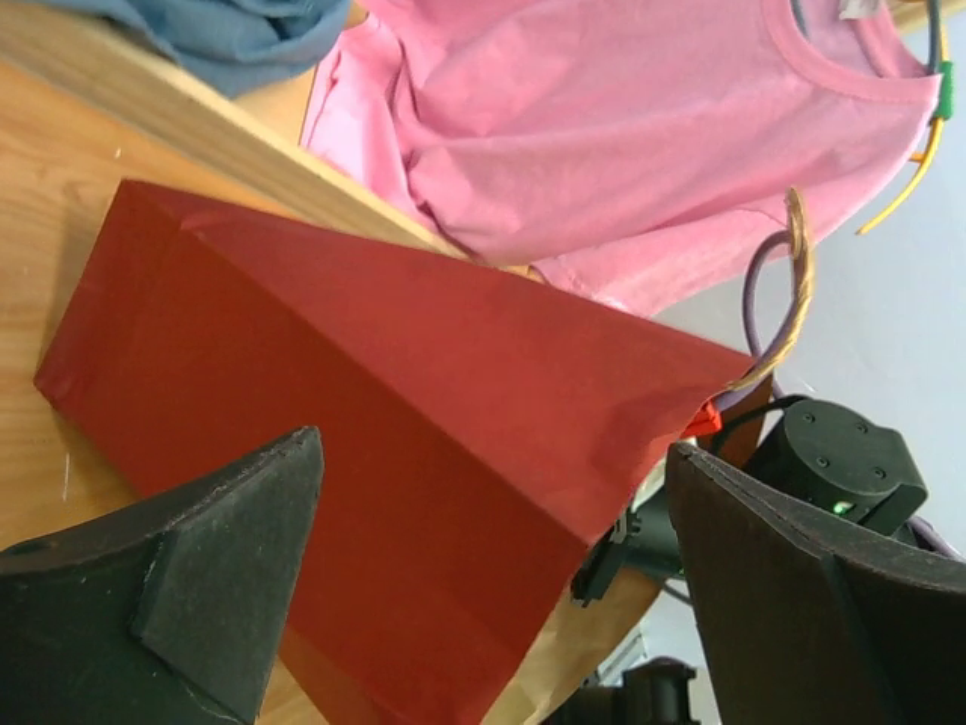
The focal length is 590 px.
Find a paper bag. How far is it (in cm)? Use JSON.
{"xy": [494, 411], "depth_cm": 19.9}
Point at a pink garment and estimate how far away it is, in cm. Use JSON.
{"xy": [619, 144], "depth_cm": 52.9}
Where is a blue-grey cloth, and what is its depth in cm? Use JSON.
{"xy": [239, 46], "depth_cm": 38.1}
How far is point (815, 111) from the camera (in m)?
0.468
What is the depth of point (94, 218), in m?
0.334
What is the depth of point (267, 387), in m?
0.221
